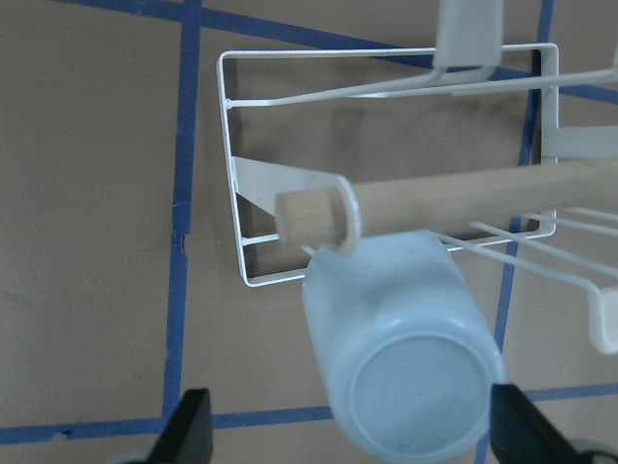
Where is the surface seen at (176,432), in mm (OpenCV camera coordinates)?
(-34, 52, 120)

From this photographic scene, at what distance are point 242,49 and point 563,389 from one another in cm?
35.8

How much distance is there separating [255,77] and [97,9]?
0.281ft

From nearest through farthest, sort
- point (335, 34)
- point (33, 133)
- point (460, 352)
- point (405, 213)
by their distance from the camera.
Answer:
1. point (405, 213)
2. point (460, 352)
3. point (33, 133)
4. point (335, 34)

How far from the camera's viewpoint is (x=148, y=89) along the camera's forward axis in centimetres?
24.6

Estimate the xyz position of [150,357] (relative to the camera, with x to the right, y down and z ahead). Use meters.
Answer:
(-0.094, 0.074, 0.273)

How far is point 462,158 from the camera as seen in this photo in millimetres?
308

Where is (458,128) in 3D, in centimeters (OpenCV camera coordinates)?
(9.9, -6.9, 30.3)

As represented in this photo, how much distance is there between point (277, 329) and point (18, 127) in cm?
18.2

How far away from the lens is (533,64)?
311 mm

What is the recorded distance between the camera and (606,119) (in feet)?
1.107

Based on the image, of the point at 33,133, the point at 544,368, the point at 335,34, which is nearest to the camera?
the point at 33,133

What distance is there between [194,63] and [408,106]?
13.2cm

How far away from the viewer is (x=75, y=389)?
26.3 centimetres

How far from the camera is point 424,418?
144 mm

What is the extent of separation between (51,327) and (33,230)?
0.055m

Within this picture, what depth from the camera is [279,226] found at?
4.11 inches

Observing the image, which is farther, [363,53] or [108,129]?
[363,53]

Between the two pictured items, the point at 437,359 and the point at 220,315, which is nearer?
the point at 437,359

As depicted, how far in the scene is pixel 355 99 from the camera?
0.280 meters

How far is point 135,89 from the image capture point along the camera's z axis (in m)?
0.244

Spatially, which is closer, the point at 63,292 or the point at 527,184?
the point at 527,184

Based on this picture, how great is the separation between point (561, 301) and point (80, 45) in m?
0.368
